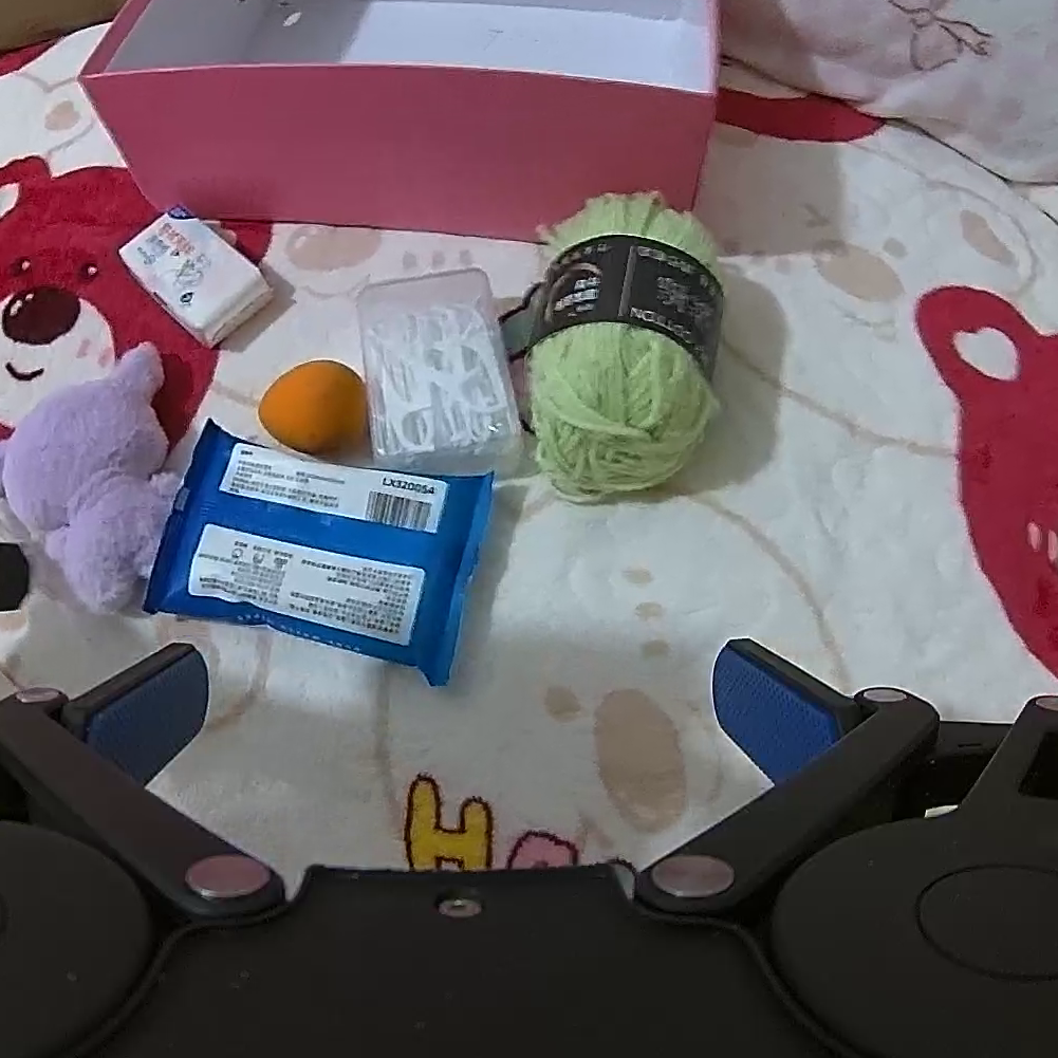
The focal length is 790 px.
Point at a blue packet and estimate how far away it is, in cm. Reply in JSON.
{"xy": [319, 553], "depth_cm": 29.3}
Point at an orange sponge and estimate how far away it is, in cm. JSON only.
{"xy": [314, 398], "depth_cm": 30.8}
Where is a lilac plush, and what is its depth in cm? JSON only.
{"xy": [81, 479], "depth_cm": 30.0}
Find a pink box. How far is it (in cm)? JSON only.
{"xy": [400, 146], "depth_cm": 32.2}
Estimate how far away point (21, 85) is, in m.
0.464
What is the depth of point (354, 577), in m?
0.287
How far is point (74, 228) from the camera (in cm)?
39.9
